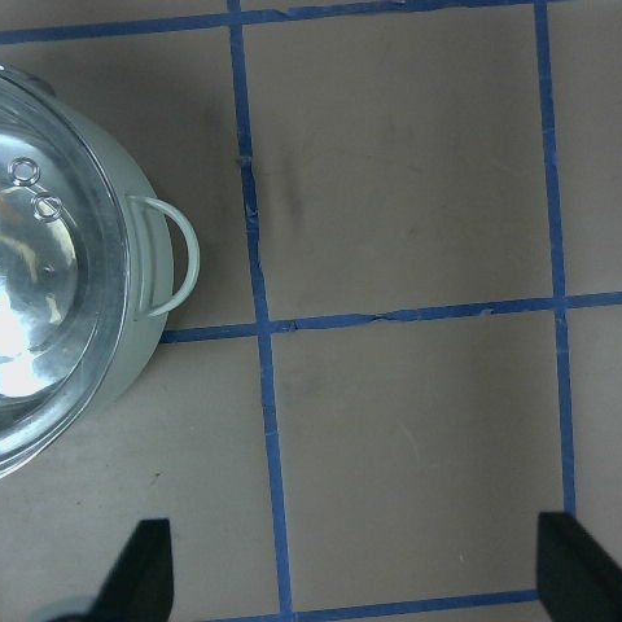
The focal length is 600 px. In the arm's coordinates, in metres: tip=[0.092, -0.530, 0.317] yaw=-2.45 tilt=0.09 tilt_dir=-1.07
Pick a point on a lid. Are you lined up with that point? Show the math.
Lid: pixel (8, 249)
Spot straight below the gripper: (316, 383)
Offset right in the picture ~ -0.208 m
Offset up in the picture ~ 0.103 m
Picture right, in the arm's axes = (cos(yaw), sin(yaw)) = (cos(-2.45), sin(-2.45)) = (-0.770, -0.638)
Picture up, in the arm's axes = (-sin(yaw), cos(yaw)) = (0.638, -0.770)
Move = offset right * picture right + offset up * picture up = -0.208 * (-0.770, -0.638) + 0.103 * (0.638, -0.770) = (0.226, 0.053) m
Target = tip + move = (0.092, -0.530) + (0.226, 0.053) = (0.318, -0.477) m
Length of the move = sqrt(0.226**2 + 0.053**2) = 0.232 m
Lined up (within 0.02 m)? 0.232 >= 0.02, so no
